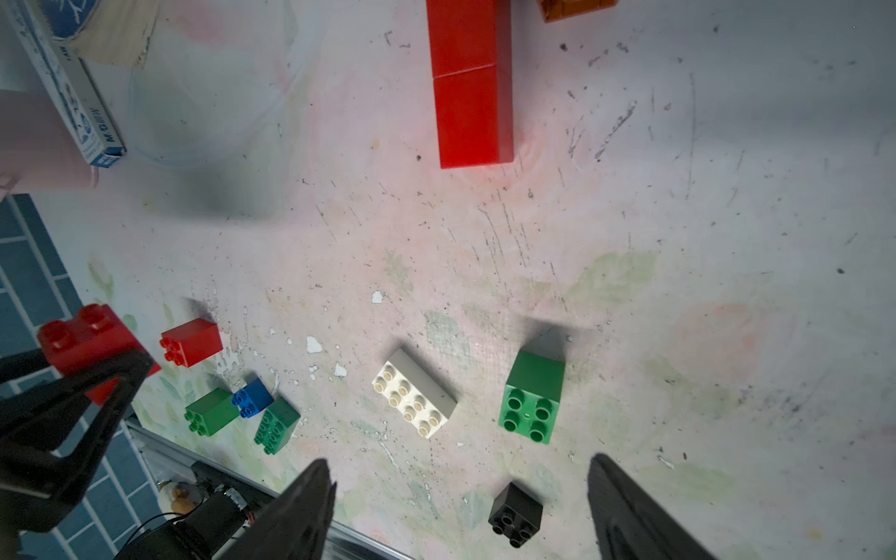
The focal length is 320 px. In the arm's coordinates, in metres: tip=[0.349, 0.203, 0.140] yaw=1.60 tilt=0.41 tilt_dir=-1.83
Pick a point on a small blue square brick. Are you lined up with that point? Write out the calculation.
Small blue square brick: at (253, 397)
Where the gripper would land: (531, 305)
Offset right in the picture: about -0.289 m
Offset up in the picture: about -0.147 m
Picture right, in the arm's axes = (cos(yaw), sin(yaw)) = (cos(1.60), sin(1.60)) = (-0.029, 1.000)
Picture up, in the arm's axes = (-sin(yaw), cos(yaw)) = (-1.000, -0.029)
Move = offset right * picture right + offset up * picture up = -0.289 * (-0.029, 1.000) + (-0.147) * (-1.000, -0.029) = (0.155, -0.285) m
Target = tip + move = (0.349, 0.203) + (0.155, -0.285) = (0.504, -0.082) m
Length of the move = sqrt(0.155^2 + (-0.285)^2) = 0.324 m
Lined up (within 0.02 m)? 0.324 >= 0.02, so no
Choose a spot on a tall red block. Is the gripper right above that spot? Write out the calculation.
Tall red block: at (468, 24)
Where the gripper would land: (531, 305)
Offset right in the picture: about -0.034 m
Offset up in the picture: about 0.136 m
Picture right, in the arm's axes = (cos(yaw), sin(yaw)) = (cos(1.60), sin(1.60)) = (-0.029, 1.000)
Picture up, in the arm's axes = (-sin(yaw), cos(yaw)) = (-1.000, -0.029)
Move = offset right * picture right + offset up * picture up = -0.034 * (-0.029, 1.000) + 0.136 * (-1.000, -0.029) = (-0.135, -0.038) m
Target = tip + move = (0.349, 0.203) + (-0.135, -0.038) = (0.214, 0.165) m
Length of the move = sqrt((-0.135)^2 + (-0.038)^2) = 0.140 m
Lined up (within 0.02 m)? 0.140 >= 0.02, so no
